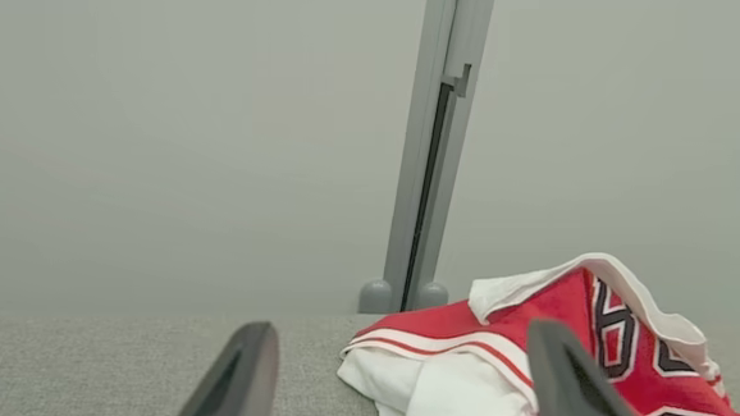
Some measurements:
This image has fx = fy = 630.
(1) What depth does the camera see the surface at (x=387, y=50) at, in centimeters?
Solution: approximately 67.9 centimetres
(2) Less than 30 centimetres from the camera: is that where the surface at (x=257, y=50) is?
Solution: no
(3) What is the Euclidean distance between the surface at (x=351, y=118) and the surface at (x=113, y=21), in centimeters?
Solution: approximately 24.2 centimetres
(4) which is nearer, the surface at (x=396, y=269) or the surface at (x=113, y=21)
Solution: the surface at (x=113, y=21)
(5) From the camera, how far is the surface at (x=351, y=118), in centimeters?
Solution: approximately 69.7 centimetres
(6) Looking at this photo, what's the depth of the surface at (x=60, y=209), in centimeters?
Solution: approximately 68.4 centimetres
